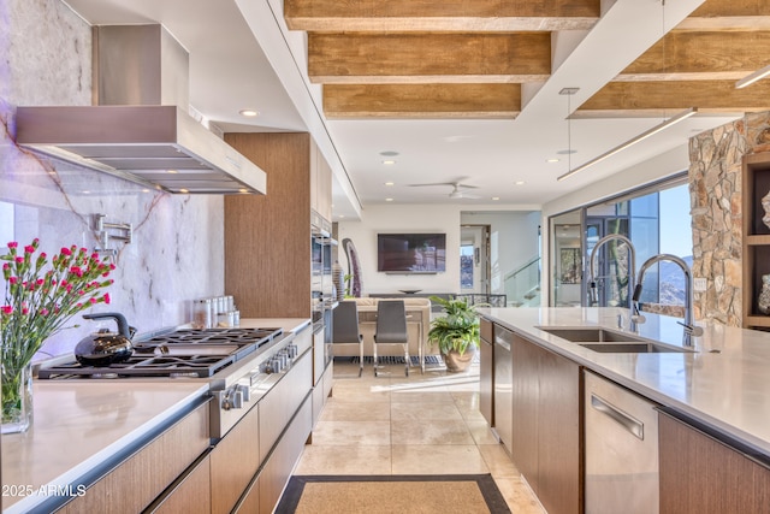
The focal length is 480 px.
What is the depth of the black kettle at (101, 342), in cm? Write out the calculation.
Edges: (74, 348), (133, 348)
Actual size ≈ 19.1 cm
Apparent size = 133 - 74 = 59 px
Distance = focal length × actual size / apparent size = 480 × 19.1 / 59 = 155.4 cm
